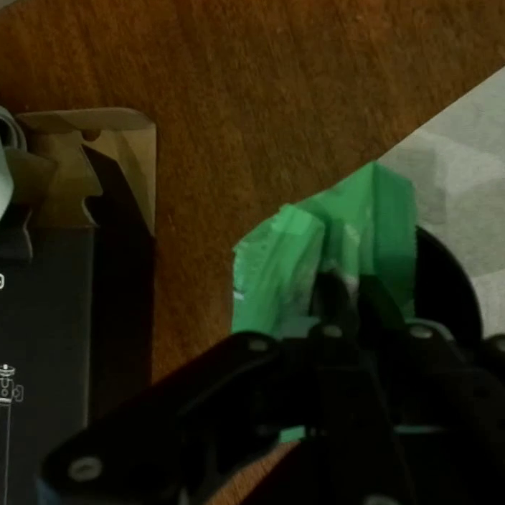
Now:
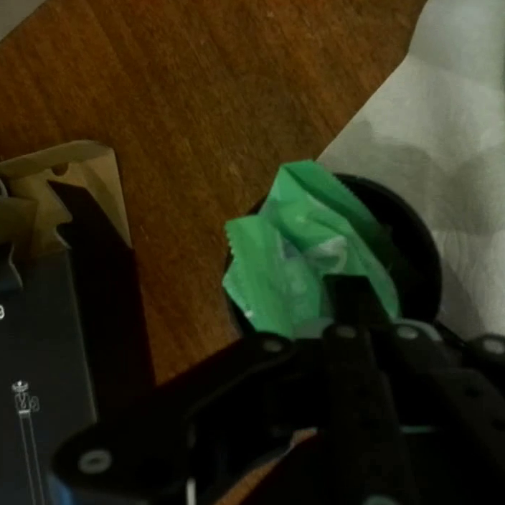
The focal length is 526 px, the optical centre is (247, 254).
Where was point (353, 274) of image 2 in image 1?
moved
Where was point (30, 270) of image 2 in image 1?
[45, 241]
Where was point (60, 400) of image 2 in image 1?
[49, 394]
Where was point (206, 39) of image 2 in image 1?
[284, 29]
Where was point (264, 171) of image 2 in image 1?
[319, 183]
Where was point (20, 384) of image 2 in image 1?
[5, 368]
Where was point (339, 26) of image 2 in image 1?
[434, 46]
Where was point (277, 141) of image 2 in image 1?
[341, 155]
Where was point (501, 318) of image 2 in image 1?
out of view
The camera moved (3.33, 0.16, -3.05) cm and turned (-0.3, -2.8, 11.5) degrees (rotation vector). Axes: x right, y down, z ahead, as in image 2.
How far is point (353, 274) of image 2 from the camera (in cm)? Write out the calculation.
Same point in image 1: it moved, so can't triangulate
Estimated depth ~ 16.5 cm
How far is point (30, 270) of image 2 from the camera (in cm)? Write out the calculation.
Same point in image 1: (45, 241)
Lens distortion: small
Without the rotation = (45, 241) rotated by (0.3, 2.8, -11.5) degrees = (75, 276)
Parallax in x = 75 - 30 = 45 px
Pixels from centre = 75 - 247 = -172 px
Depth = (focal length * move right - pixels from centre * move ahead) / parallax = (526 * 3.33 - (-172) * (-3.05)) / 45 = (1751.58 - 524.6) / 45 = 1226.98 / 45 = 27.3 cm
